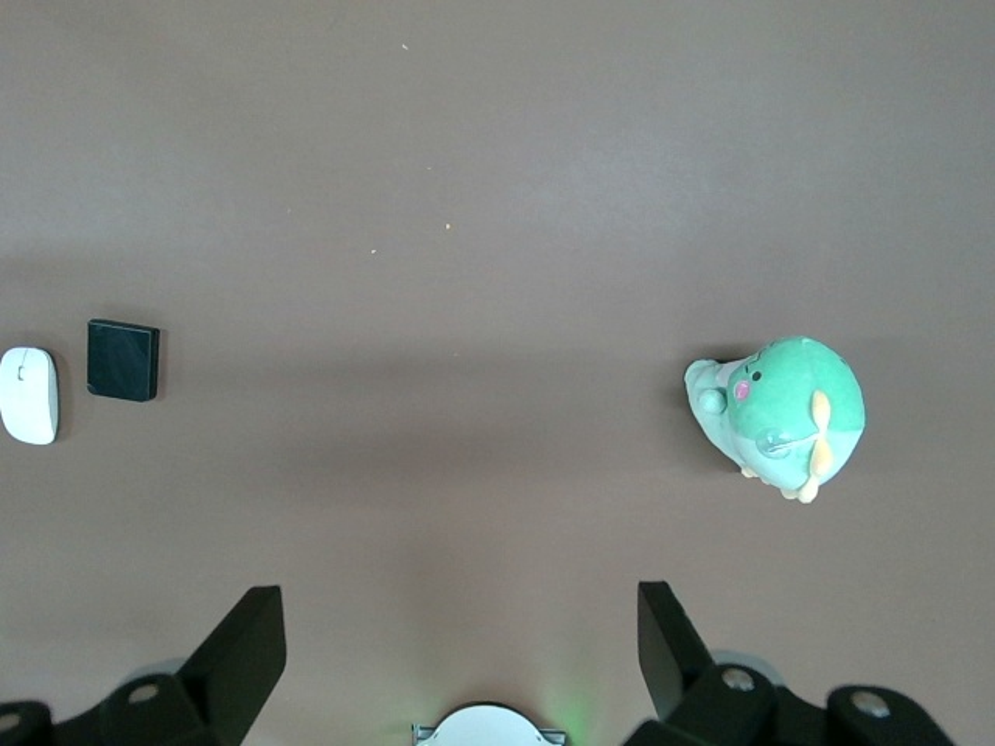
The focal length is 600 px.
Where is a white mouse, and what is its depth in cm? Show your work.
Position in the image: (28, 387)
Edges: (29, 348), (29, 442)
Apparent size = 442 - 348 = 94 px
True size ≈ 10.9 cm
Depth = focal length × true size / apparent size = 600 × 10.9 / 94 = 69.6 cm
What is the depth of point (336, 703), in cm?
74.2
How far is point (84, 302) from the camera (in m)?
0.665
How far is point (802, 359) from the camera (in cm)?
46.1
